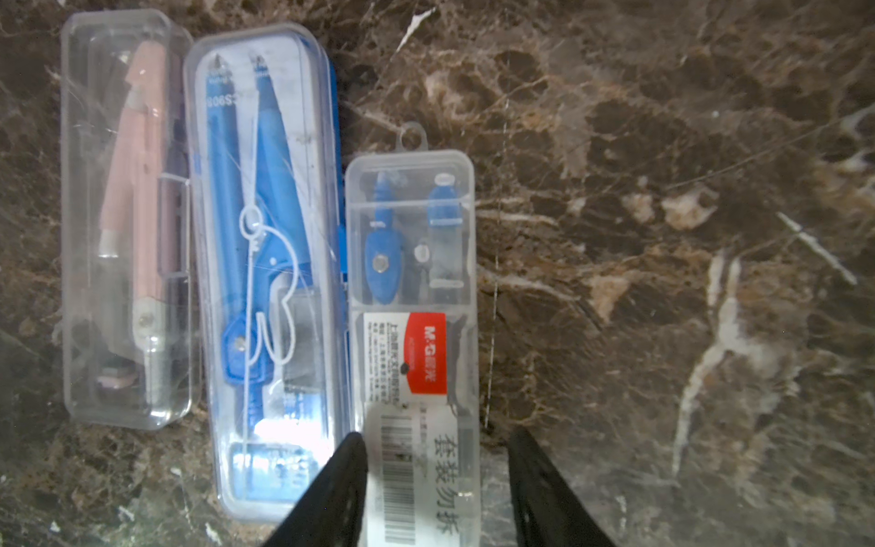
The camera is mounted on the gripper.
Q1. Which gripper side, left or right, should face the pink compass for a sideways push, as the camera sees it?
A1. Left

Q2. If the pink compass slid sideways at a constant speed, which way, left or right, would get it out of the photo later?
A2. Right

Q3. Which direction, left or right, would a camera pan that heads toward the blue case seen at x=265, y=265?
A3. Left

